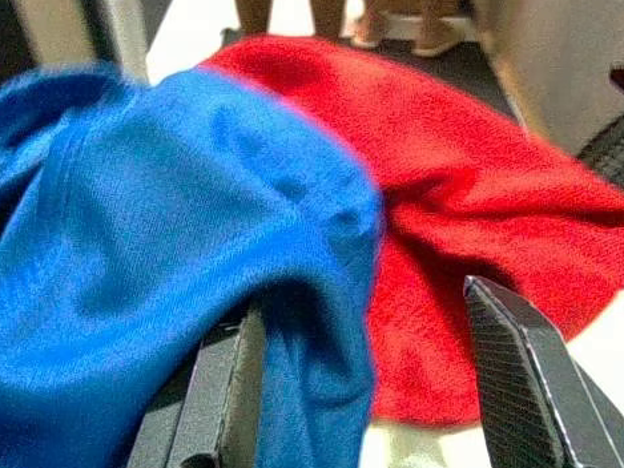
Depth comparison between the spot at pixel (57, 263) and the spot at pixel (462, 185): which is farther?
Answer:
The spot at pixel (462, 185)
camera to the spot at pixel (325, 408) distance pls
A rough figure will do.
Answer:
Roughly 110 mm
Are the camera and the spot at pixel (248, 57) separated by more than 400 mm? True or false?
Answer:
False
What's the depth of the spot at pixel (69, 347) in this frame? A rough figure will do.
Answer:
Roughly 87 mm
